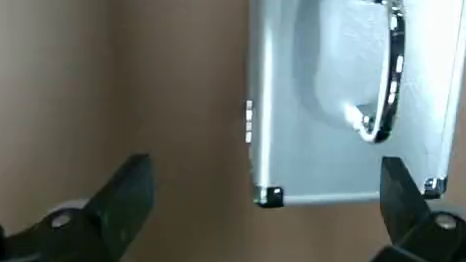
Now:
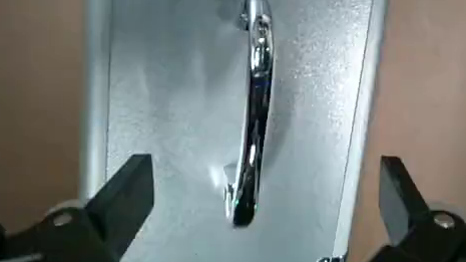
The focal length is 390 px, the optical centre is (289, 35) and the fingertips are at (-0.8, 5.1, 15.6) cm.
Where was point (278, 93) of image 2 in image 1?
[405, 48]
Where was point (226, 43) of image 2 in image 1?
[357, 14]
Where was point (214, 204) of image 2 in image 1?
[349, 134]
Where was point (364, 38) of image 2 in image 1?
[460, 9]
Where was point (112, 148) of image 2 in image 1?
[279, 95]
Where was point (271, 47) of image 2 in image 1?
[403, 13]
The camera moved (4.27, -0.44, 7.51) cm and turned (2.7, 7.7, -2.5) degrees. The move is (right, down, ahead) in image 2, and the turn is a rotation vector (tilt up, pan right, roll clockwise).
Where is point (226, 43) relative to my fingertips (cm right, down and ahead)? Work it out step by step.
In image 1: (357, 14)
Lens distortion: small
With the camera's turn undone = (357, 14) rotated by (-2.7, -7.7, 2.5) degrees = (304, 34)
Shift in x = 304 - 226 = 78 px
Pixels from centre = 304 - 289 = 15 px
Depth = (focal length × move right - pixels from centre × move ahead) / shift = (390 × 4.27 - 15 × 7.51) / 78 = (1665.3 - 112.65) / 78 = 1552.65 / 78 = 19.9 cm
Right of the camera = (x - centre x) × depth / focal length = (226 - 289) × 19.9 / 390 = -3.2 cm
Down from the camera = (y - centre y) × depth / focal length = (43 - 35) × 19.9 / 390 = 0.4 cm
From the fingertips = (right, down, depth) - fingertips = (-3.2, 0.4, 19.9) - (-0.8, 5.1, 15.6) = (-2.4, -4.7, 4.3) cm
Between the fingers? no
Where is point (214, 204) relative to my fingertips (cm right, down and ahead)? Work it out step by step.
In image 1: (349, 134)
Lens distortion: small
With the camera's turn undone = (349, 134) rotated by (-2.7, -7.7, 2.5) degrees = (292, 154)
Shift in x = 292 - 214 = 78 px
Pixels from centre = 292 - 289 = 3 px
Depth = (focal length × move right - pixels from centre × move ahead) / shift = (390 × 4.27 - 3 × 7.51) / 78 = (1665.3 - 22.53) / 78 = 1642.77 / 78 = 21.1 cm
Right of the camera = (x - centre x) × depth / focal length = (214 - 289) × 21.1 / 390 = -4.1 cm
Down from the camera = (y - centre y) × depth / focal length = (204 - 35) × 21.1 / 390 = 9.1 cm
From the fingertips = (right, down, depth) - fingertips = (-4.1, 9.1, 21.1) - (-0.8, 5.1, 15.6) = (-3.3, 4.0, 5.5) cm
Between the fingers? no
